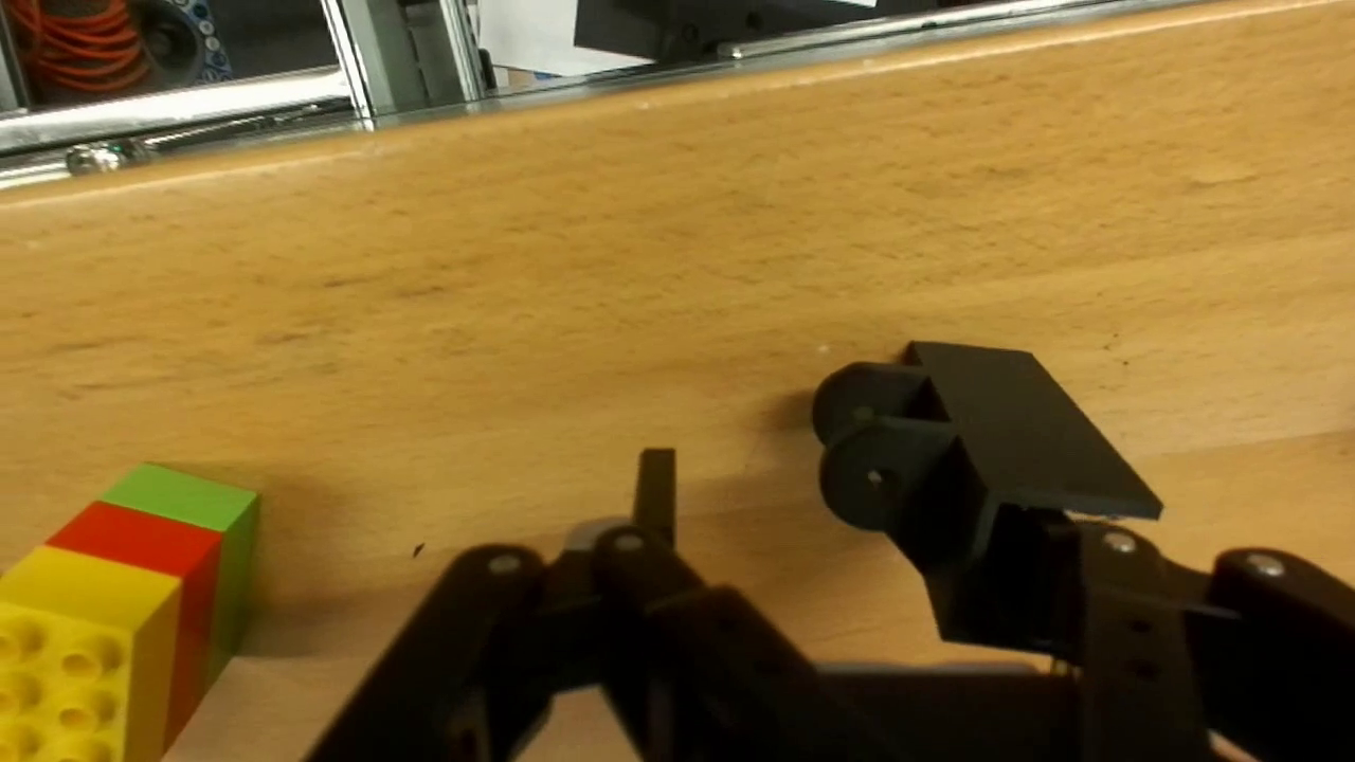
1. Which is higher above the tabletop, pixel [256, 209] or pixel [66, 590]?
Pixel [66, 590]
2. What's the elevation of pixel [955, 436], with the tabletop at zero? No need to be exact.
53 mm
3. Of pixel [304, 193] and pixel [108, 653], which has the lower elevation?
Pixel [304, 193]
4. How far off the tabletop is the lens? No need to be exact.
191 mm
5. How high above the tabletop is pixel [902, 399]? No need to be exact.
25 mm
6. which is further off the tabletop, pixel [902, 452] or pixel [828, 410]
Pixel [902, 452]
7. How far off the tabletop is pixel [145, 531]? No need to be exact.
26 mm
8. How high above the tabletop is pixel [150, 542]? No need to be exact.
29 mm
